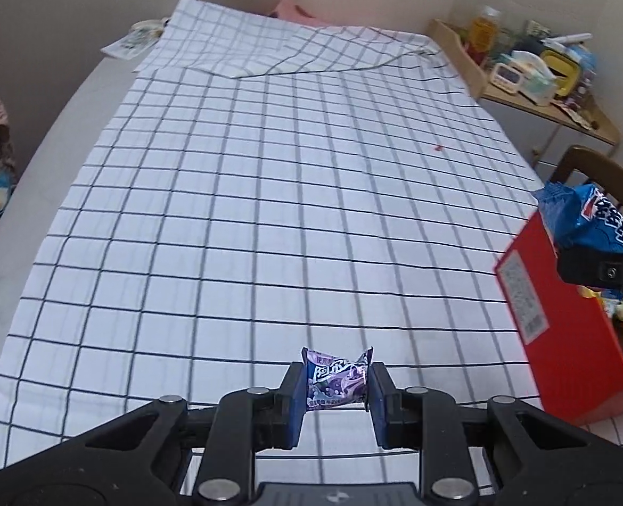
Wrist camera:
Q1. How far off is point [217, 365] from whoever took this picture (millimeters)?
A1. roughly 294 mm

Q2. Tell me if point [492, 342] is beyond 800 mm from the camera.
A2. nope

Q3. How much is the distance from point [217, 365] to point [207, 150] (millimeters)?
A3. roughly 283 mm

Q4. Find the depth of point [548, 36]. (in millimeters)
A4. roughly 967 mm

Q5. Let me know the depth of point [95, 441]. (in millimeters)
A5. roughly 72 mm

